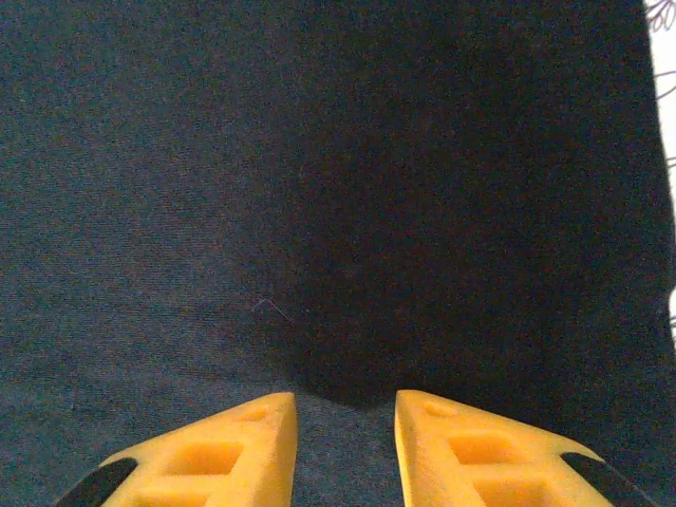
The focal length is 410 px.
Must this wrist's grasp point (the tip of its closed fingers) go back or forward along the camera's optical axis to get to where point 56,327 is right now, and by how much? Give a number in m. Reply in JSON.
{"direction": "forward", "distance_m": 0.029}

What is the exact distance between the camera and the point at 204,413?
11.3 cm

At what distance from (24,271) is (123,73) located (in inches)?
2.65

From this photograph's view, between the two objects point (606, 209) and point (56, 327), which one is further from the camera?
point (56, 327)

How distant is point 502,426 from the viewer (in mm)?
72

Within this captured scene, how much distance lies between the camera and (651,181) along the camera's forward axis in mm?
77

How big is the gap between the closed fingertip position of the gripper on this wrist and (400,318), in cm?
2.4

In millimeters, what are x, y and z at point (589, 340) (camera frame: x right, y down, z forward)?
(51, 18, 84)

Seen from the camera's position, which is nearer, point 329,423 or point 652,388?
point 652,388

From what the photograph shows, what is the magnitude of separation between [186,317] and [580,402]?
0.096 meters

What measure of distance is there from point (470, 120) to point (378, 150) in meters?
0.020

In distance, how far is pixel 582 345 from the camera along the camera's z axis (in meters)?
0.085

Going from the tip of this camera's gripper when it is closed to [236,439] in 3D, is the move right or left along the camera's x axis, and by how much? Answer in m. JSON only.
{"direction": "left", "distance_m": 0.019}

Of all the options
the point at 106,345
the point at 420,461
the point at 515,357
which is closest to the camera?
the point at 420,461

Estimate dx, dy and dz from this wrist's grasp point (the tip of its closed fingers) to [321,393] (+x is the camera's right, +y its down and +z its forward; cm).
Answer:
(-0.6, -0.1, 0.9)

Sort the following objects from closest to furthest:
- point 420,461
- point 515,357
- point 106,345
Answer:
point 420,461 → point 515,357 → point 106,345

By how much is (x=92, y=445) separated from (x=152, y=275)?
0.063 metres

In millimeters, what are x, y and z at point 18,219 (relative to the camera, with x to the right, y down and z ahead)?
(-94, -10, 119)

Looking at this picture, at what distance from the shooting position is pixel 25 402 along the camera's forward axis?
13.1 cm

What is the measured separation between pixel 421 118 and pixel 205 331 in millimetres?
75

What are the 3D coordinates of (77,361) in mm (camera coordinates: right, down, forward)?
(-79, 33, 122)

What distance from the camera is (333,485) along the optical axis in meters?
0.107

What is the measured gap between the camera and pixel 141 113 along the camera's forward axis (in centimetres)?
10.3

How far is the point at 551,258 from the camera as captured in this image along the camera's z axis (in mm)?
83

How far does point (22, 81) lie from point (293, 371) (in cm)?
10.6

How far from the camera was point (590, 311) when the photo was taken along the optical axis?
0.273ft
